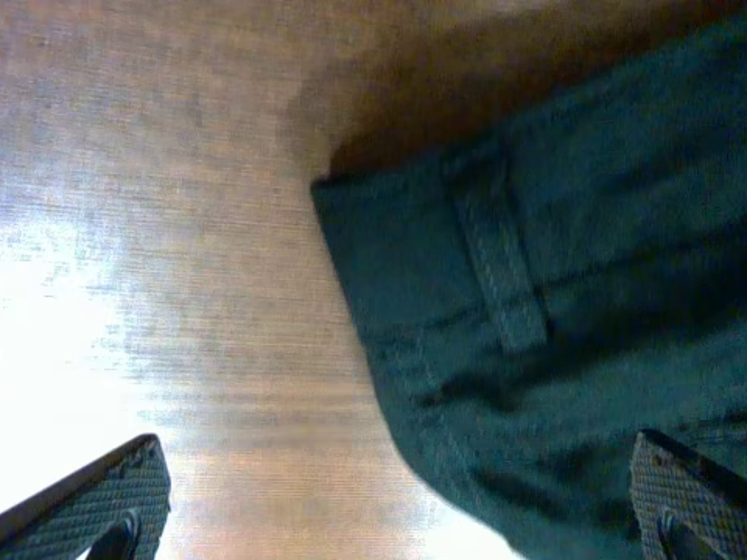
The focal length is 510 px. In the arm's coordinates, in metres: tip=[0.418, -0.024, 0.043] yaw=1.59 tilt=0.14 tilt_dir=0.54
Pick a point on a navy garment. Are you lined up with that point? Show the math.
Navy garment: at (617, 266)
Going straight down, the gripper lands at: (389, 318)
Offset right in the image ≈ 0.057 m
Offset up in the image ≈ 0.015 m
Image right, in the arm's axes = (cos(yaw), sin(yaw)) = (cos(1.59), sin(1.59)) = (-0.019, 1.000)
Image up, in the arm's axes = (-sin(yaw), cos(yaw)) = (-1.000, -0.019)
Move = offset right × image right + offset up × image up = 0.057 × (-0.019, 1.000) + 0.015 × (-1.000, -0.019) = (-0.016, 0.057) m
Target = tip + move = (0.418, -0.024) + (-0.016, 0.057) = (0.402, 0.033) m
Distance to move = √((-0.016)² + 0.057²) = 0.059 m
Lined up (within 0.02 m)? 0.059 ≥ 0.02, so no
